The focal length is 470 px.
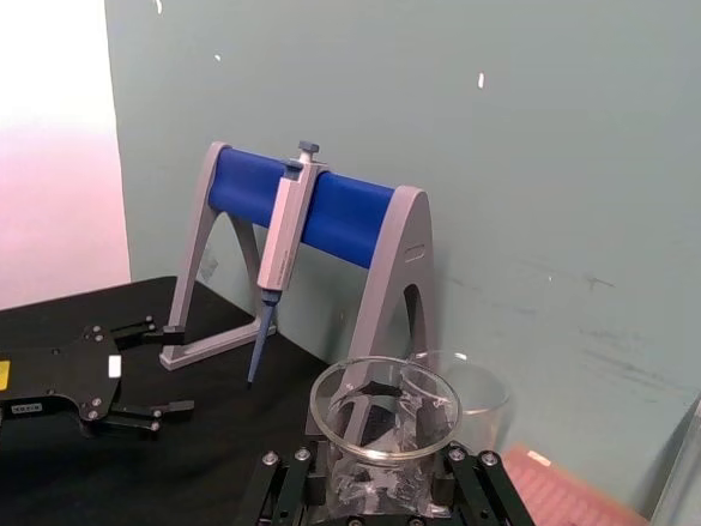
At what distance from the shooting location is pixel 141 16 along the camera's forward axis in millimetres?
815

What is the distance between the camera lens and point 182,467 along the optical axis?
0.43 m

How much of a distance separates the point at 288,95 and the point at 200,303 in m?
0.36

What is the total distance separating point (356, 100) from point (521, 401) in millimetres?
349

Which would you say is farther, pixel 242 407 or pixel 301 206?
pixel 242 407

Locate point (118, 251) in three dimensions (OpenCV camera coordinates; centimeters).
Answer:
(-52.4, -2.7, 106.2)

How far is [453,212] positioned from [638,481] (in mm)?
272

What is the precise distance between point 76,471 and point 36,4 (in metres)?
0.82

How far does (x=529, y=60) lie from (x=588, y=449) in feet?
1.07

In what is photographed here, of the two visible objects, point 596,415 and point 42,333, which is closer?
point 596,415

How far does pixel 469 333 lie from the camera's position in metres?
0.46

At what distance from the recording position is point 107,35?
0.92 meters

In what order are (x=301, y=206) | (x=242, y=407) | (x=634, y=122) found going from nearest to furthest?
1. (x=634, y=122)
2. (x=301, y=206)
3. (x=242, y=407)

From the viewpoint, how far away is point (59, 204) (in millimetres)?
950

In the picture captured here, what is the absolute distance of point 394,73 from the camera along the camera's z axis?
466mm

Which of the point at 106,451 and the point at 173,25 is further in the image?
the point at 173,25

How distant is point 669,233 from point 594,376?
0.13 meters

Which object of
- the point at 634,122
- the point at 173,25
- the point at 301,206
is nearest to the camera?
the point at 634,122

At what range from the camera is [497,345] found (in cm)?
44.2

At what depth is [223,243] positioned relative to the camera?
766 mm

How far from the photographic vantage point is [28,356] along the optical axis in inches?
13.60

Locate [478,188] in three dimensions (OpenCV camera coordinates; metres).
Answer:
(0.116, -0.067, 0.426)

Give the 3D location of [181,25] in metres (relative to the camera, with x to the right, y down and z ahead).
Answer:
(-0.262, -0.368, 0.732)
